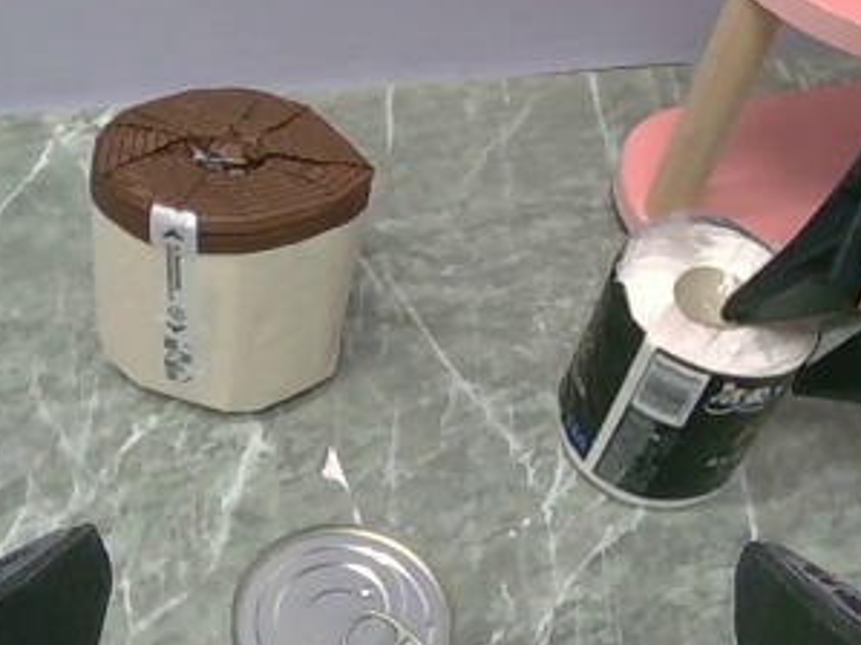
To sit at the horizontal centre of the frame, the brown lid should move right.
The translation of the small metal can at <338, 609> that puts it where the brown lid at <249, 162> is, in camera coordinates, is 0.05 metres to the left, 0.18 metres up and 0.12 metres forward.
